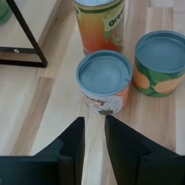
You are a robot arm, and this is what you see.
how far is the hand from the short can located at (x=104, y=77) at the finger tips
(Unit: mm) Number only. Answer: 99
